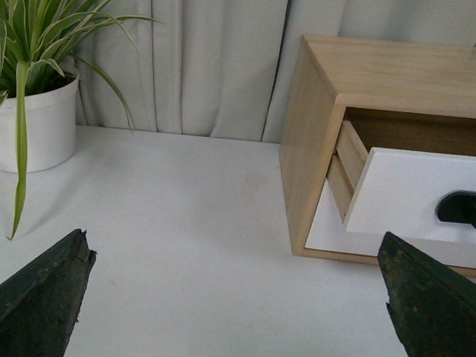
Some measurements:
For this image, determine the depth of the drawer seen at (413, 193). Answer in centimeters. Leave out the unit.
=> 26.7
Q: how far are the fingertips from the plant seen at (21, 119), in centimeters? Leave out the unit.
=> 37.2
Need the left-right offset of the drawer seen at (413, 193) wrt the fingertips. Answer in centimeters.
=> 15.6 to the right
